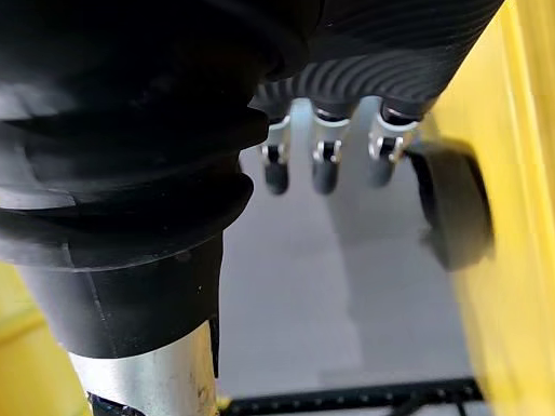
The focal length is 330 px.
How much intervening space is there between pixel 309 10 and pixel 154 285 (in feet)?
0.202

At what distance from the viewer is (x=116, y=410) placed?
7.1cm

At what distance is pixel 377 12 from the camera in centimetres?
7.1

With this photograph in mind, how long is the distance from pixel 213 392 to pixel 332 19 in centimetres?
9.6

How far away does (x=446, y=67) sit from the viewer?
0.092 m

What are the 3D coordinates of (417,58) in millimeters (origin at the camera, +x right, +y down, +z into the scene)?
(37, -39, 88)

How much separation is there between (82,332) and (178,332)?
0.019 metres

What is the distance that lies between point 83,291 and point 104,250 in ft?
0.048

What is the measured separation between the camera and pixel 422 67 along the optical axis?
9.1 centimetres

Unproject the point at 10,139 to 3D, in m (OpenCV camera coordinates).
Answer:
(-0.039, -0.010, 0.049)

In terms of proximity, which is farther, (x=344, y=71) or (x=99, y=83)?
(x=344, y=71)

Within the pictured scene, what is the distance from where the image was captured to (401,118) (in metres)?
0.141

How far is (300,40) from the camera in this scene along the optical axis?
68mm

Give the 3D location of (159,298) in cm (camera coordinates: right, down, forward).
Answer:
(-2.5, 1.9, 6.8)

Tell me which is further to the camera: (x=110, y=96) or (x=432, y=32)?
(x=432, y=32)

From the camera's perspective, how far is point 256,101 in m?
0.107

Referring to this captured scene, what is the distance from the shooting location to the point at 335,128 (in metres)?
0.163

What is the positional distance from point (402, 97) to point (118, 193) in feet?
0.301

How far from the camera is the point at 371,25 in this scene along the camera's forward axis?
2.99 inches

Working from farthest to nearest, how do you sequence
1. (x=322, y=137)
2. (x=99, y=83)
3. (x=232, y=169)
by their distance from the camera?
(x=322, y=137) → (x=232, y=169) → (x=99, y=83)

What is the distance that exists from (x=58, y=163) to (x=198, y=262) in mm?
31

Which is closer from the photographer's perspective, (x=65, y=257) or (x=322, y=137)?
(x=65, y=257)

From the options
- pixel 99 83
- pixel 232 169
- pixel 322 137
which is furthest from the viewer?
pixel 322 137
